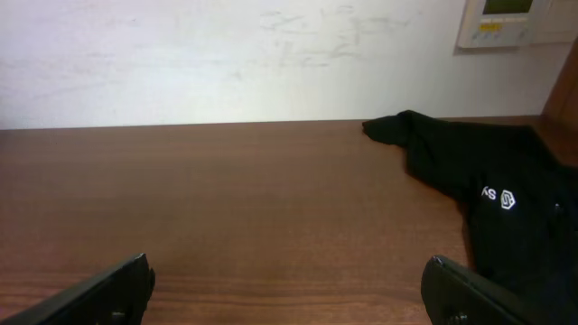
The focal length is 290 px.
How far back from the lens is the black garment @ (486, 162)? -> ~425 mm
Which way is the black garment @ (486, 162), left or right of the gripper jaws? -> right
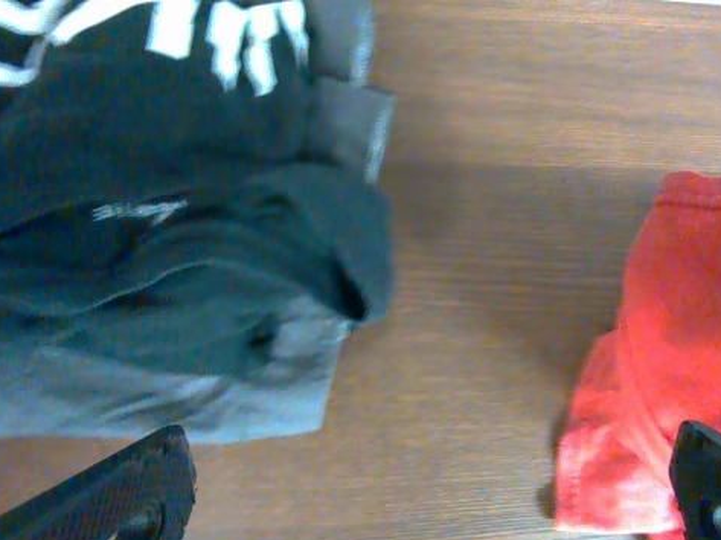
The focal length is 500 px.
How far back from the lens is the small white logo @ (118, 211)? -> ~209 mm
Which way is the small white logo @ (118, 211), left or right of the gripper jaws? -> left
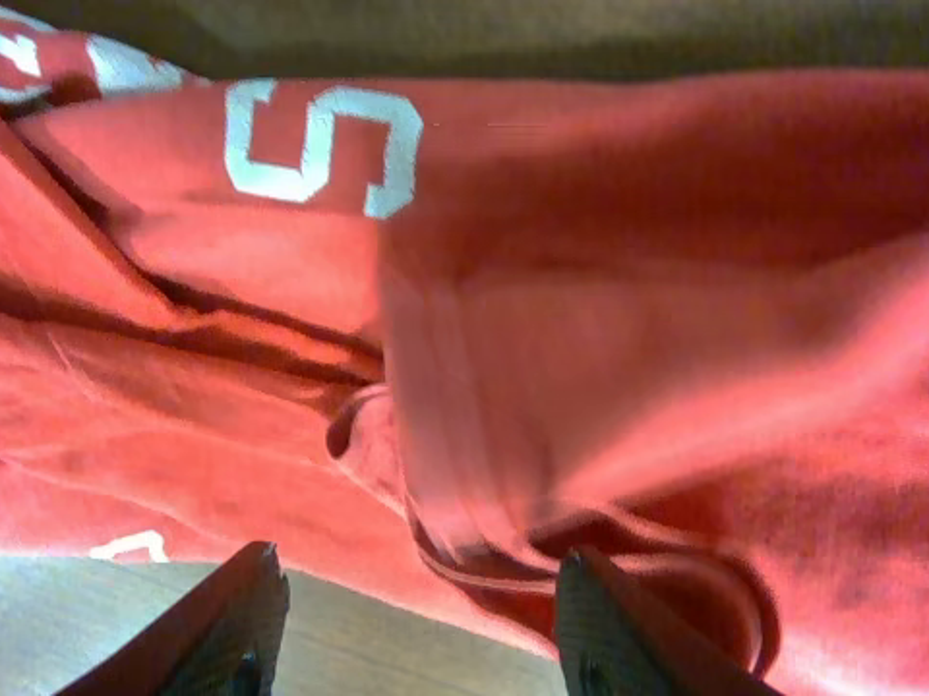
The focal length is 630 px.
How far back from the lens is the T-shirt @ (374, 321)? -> ~165 mm
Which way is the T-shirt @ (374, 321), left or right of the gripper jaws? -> left
